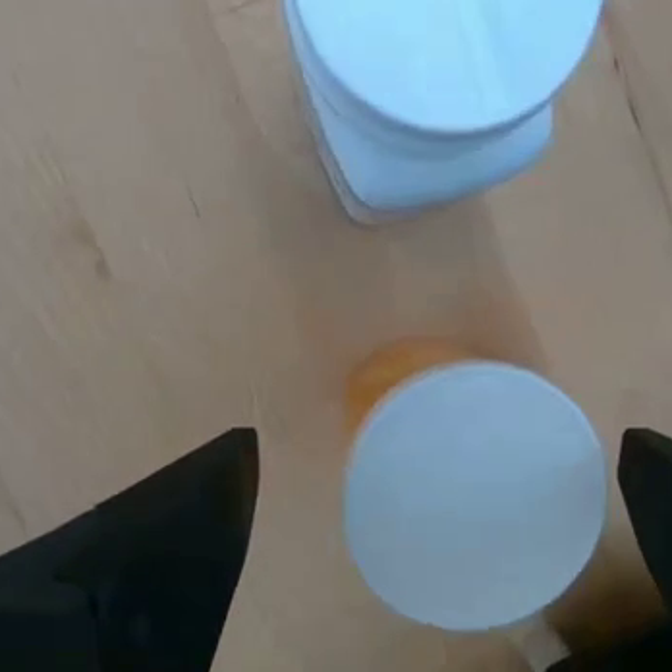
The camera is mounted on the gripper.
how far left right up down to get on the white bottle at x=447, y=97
4 mm to the left, 57 mm up
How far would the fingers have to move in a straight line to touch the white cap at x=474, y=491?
14 mm
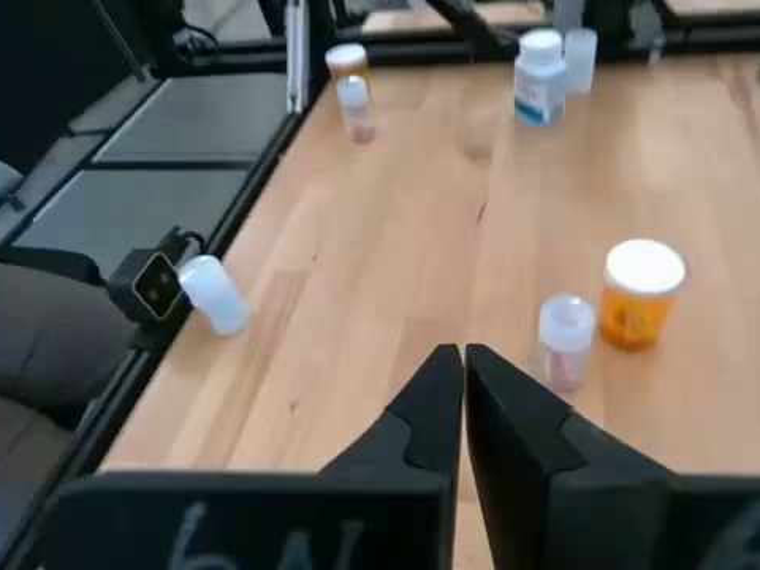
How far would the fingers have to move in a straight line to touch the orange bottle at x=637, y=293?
230 mm
